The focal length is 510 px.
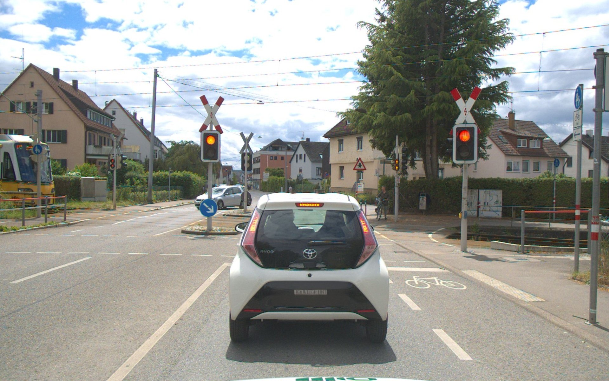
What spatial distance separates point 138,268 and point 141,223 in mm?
12108

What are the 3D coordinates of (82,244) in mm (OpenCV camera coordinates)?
(-5939, 1432, 13424)

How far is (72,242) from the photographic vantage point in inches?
557

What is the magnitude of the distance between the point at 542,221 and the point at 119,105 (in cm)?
6941

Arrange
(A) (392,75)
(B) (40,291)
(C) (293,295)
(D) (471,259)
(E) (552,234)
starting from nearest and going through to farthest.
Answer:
(C) (293,295), (B) (40,291), (D) (471,259), (E) (552,234), (A) (392,75)

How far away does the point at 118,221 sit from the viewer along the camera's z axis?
22.6m

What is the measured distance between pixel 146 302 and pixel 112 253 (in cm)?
528

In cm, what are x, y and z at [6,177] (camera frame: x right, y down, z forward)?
(-1471, -45, 2487)

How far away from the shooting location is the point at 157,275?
350 inches

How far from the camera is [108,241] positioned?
47.5 ft

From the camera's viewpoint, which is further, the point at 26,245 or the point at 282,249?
the point at 26,245

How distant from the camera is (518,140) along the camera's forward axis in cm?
5954

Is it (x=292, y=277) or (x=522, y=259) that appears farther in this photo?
(x=522, y=259)

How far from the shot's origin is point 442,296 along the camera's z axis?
7652mm

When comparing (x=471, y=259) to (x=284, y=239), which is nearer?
(x=284, y=239)

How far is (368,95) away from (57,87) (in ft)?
136

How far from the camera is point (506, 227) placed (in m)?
22.7

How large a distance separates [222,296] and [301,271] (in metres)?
2.75

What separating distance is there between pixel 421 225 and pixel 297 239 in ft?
64.0

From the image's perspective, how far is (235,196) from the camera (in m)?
34.4

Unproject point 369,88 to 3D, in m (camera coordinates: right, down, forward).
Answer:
(3.23, -5.10, 27.74)

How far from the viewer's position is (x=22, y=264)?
10117 millimetres

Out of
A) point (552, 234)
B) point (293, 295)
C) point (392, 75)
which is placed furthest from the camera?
point (392, 75)
